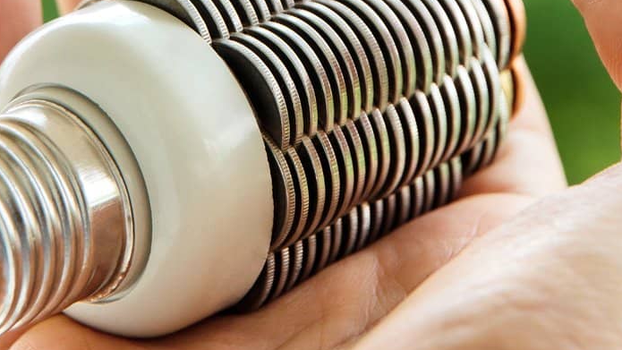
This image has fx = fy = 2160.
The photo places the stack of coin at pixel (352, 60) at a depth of twenty-nine centimetres.
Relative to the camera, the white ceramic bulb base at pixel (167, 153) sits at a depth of twenty-seven centimetres.
